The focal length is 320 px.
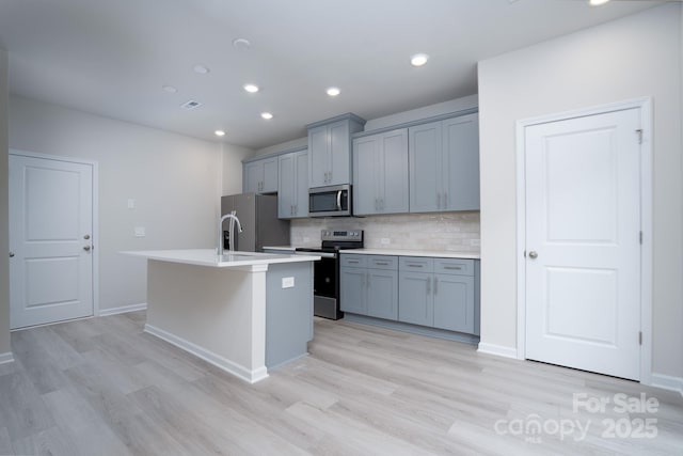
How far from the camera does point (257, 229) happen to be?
498 cm

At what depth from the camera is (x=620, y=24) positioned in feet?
7.71

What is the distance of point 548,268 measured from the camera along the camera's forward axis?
265 cm

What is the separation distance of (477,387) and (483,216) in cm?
146

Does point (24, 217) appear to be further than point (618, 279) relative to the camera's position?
Yes

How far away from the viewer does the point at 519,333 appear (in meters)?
2.75

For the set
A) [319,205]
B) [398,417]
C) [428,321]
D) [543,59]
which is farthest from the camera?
[319,205]

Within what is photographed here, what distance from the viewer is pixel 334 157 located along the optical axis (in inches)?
174

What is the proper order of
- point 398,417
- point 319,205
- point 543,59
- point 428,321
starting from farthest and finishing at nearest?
point 319,205, point 428,321, point 543,59, point 398,417

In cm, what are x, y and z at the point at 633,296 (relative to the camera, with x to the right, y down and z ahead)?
(214, 50, 232)

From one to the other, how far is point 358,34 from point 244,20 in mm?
874

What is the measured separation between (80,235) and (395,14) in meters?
4.50

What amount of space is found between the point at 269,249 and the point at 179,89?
96.7 inches

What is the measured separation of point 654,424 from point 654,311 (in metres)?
0.81

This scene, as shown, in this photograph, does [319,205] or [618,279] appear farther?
[319,205]

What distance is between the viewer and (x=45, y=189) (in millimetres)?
3848

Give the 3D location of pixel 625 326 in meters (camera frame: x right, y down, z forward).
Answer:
(2.11, 0.73, 2.35)

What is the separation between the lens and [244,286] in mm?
2416

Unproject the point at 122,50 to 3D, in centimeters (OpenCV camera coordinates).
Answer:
(-190, -154, 274)

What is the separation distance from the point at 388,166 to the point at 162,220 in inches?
140

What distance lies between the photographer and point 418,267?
11.3ft

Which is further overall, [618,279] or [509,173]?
[509,173]

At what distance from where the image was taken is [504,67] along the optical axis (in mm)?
2822
